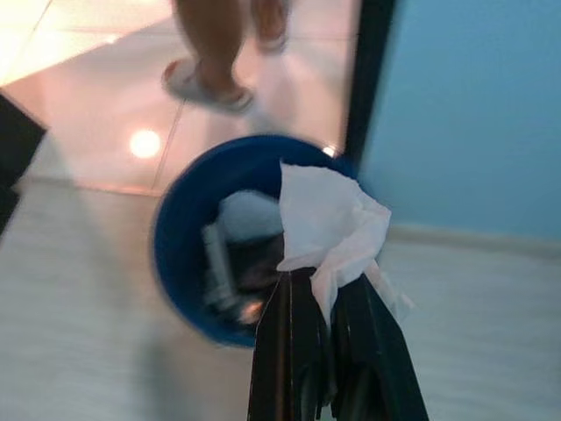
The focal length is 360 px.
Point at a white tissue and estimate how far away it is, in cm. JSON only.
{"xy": [334, 224], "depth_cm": 9.4}
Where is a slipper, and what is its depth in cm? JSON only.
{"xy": [180, 81], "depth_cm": 86.6}
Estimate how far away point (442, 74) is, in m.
0.315
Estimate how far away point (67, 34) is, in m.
1.021
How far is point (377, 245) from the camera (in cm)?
8.5
